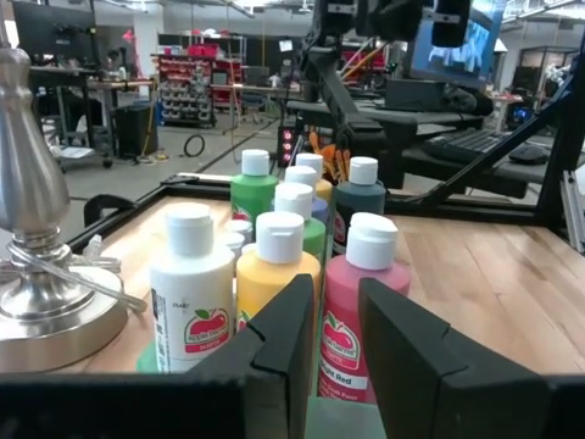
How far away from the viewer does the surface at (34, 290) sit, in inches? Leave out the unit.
13.7
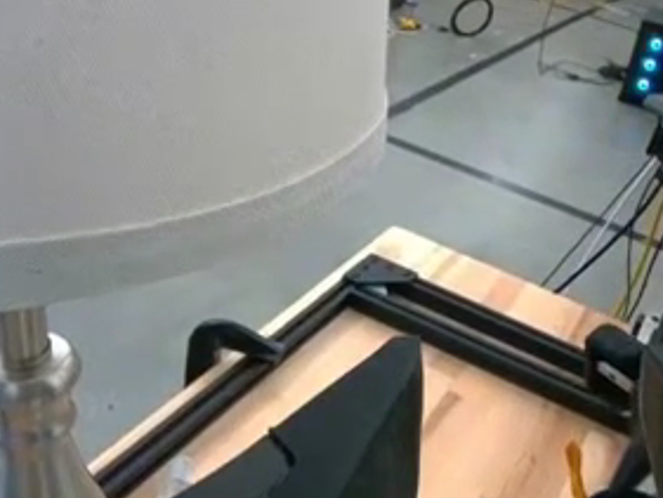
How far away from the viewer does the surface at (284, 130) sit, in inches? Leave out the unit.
7.7
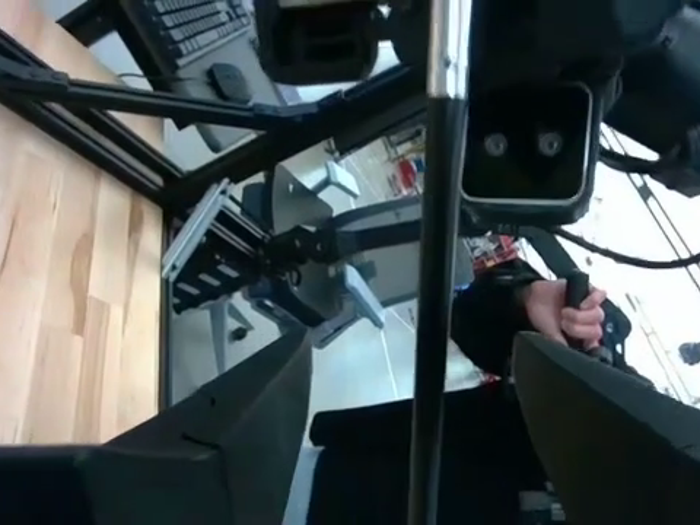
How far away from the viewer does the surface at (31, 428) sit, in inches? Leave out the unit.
15.6
